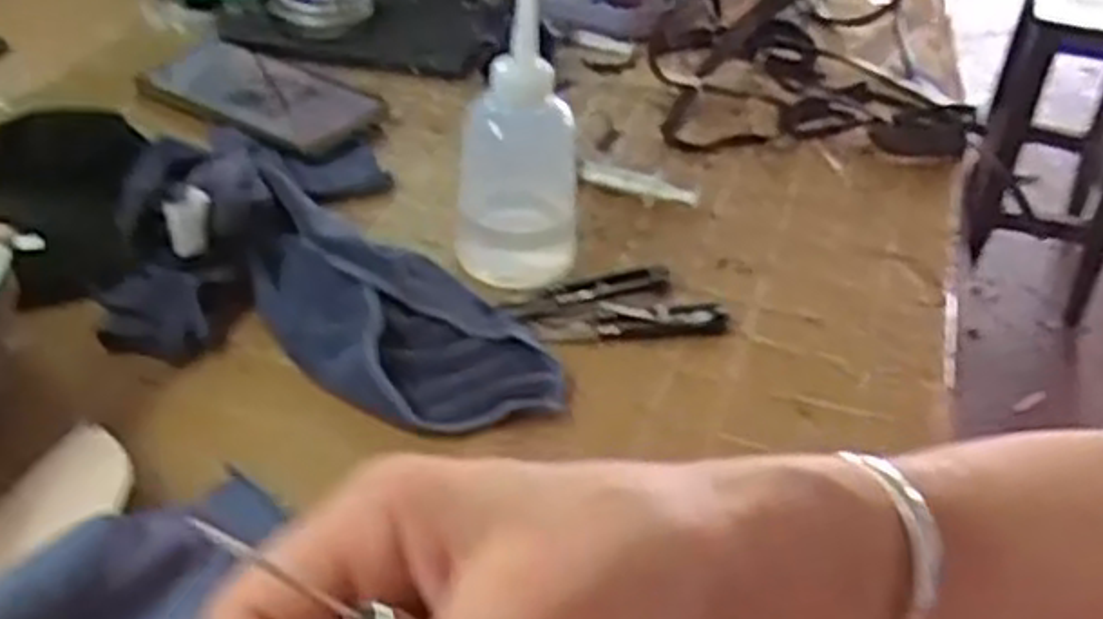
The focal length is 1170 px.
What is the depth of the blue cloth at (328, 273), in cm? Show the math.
Opposite edges: (123, 235), (560, 361)
Actual size ~ 23.0 cm
Size in the image = sqrt((560 - 123)**2 + (361 - 235)**2) = 455 px
Depth = focal length * actual size / size in the image = 1170 * 23.0 / 455 = 59.1 cm
